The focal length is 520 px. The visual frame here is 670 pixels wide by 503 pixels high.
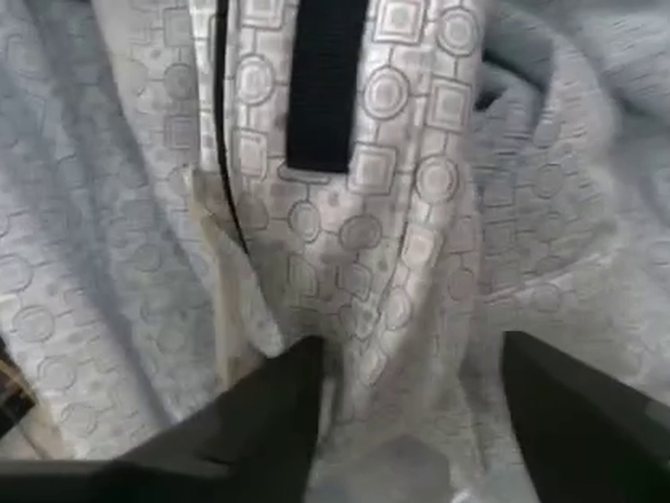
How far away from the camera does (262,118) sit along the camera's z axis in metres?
0.094

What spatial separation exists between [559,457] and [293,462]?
0.041 m

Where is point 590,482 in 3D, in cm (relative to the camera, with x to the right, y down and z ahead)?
(3.5, 3.2, 6.8)

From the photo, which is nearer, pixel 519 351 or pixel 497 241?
pixel 519 351

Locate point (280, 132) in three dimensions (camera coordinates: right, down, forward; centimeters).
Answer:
(-1.0, -2.1, 9.5)

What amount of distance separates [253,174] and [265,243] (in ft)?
0.045

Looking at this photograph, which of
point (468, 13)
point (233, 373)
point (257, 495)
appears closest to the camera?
point (257, 495)

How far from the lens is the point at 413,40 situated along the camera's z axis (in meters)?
0.087

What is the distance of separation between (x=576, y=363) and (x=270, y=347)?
5.9 centimetres

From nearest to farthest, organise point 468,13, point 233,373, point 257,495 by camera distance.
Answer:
point 257,495, point 468,13, point 233,373

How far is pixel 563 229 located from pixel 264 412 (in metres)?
0.090

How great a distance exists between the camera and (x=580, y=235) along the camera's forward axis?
4.88 inches

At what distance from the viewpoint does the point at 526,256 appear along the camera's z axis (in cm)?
12.4

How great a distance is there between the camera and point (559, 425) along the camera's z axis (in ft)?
0.250

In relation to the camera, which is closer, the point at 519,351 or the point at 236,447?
the point at 236,447

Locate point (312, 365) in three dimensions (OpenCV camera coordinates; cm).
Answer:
(-0.4, 1.9, 8.7)

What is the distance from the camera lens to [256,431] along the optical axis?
0.209 feet

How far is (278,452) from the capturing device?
0.067 metres

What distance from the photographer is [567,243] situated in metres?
0.124

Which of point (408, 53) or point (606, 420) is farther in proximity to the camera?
point (408, 53)

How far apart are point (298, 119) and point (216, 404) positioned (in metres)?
0.051

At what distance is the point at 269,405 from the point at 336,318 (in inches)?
1.42

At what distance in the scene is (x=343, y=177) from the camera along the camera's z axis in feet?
0.311
